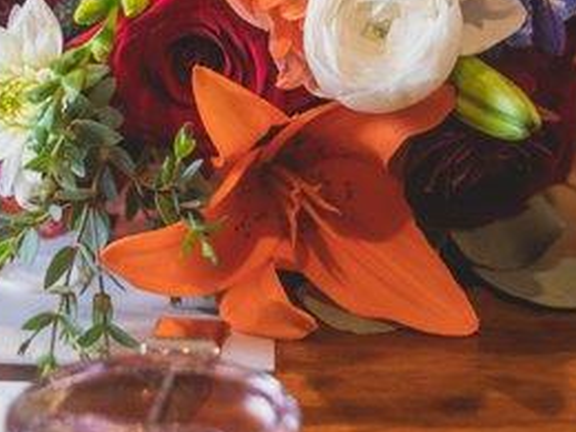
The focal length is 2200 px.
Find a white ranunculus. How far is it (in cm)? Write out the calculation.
Pixel: (395, 16)
Edge pixels: (304, 23), (521, 7)
Apparent size = sqrt((521 - 304)**2 + (23 - 7)**2) = 218 px
True size ~ 6.9 cm
Depth = focal length * true size / apparent size = 2200 * 6.9 / 218 = 69.6 cm
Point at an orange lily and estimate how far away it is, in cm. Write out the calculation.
Pixel: (302, 218)
Edge pixels: (111, 244), (426, 240)
Apparent size = sqrt((426 - 111)**2 + (244 - 240)**2) = 315 px
True size ~ 10.4 cm
Depth = focal length * true size / apparent size = 2200 * 10.4 / 315 = 72.6 cm
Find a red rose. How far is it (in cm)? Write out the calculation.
Pixel: (176, 58)
Edge pixels: (116, 83), (266, 36)
Apparent size = sqrt((266 - 116)**2 + (83 - 36)**2) = 157 px
True size ~ 5.2 cm
Depth = focal length * true size / apparent size = 2200 * 5.2 / 157 = 72.9 cm
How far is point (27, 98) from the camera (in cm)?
71.0
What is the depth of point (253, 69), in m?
0.721
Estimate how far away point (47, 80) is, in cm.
70.8
